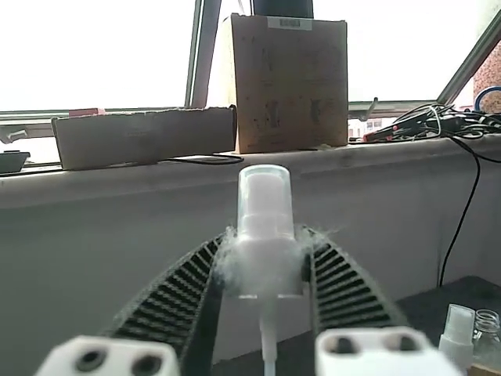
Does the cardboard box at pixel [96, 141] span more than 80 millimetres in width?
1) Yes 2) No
2)
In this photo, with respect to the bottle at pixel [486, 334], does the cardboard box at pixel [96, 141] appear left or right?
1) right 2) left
2)
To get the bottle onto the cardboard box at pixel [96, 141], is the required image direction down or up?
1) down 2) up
2)
